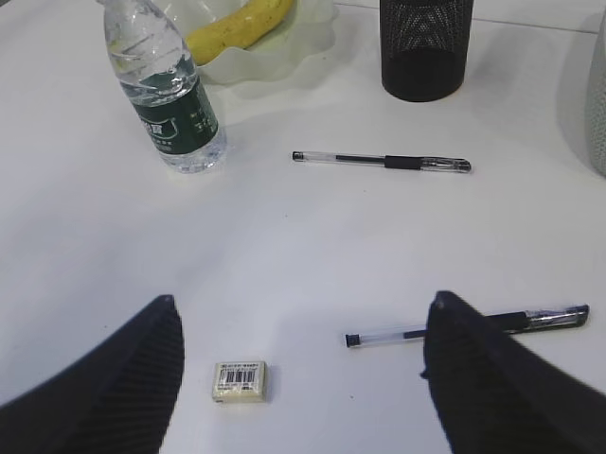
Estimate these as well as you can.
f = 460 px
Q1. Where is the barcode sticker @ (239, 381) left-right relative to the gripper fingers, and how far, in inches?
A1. 1.4 left

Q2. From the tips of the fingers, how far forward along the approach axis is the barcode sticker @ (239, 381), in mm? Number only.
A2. 119

